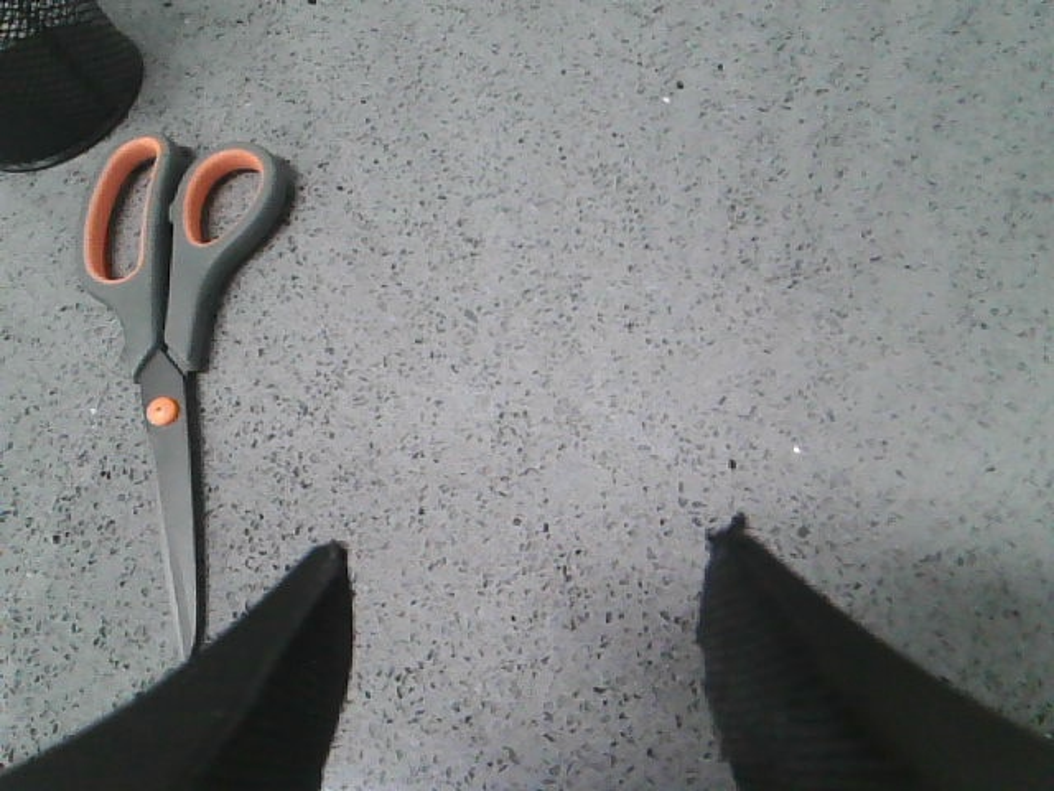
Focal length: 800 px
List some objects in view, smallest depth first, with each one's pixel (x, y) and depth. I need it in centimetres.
gray and orange scissors: [167, 307], 29.0 cm
black mesh pen holder: [68, 76], 32.7 cm

